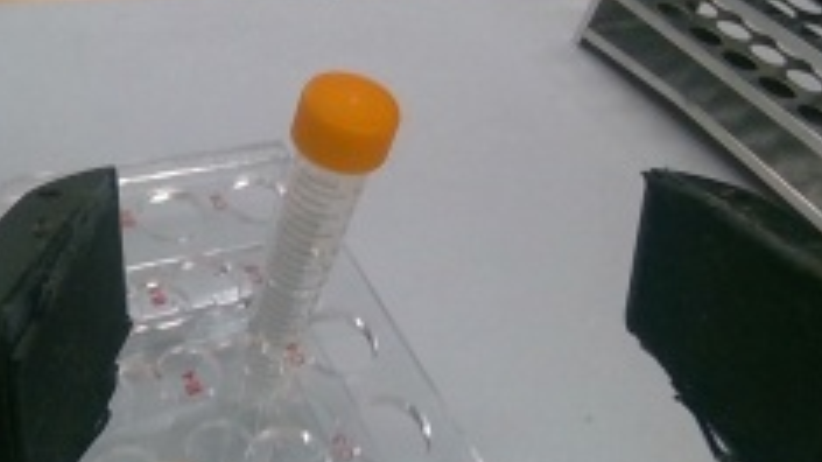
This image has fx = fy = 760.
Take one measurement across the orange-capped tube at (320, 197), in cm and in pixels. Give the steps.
Real size ≈ 6.8 cm
Edge pixels: (261, 376), (360, 77)
Apparent size = √((360 - 261)² + (376 - 77)²) = 315 px
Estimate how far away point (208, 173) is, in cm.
20.3
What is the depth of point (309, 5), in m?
0.423
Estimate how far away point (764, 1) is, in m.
0.366
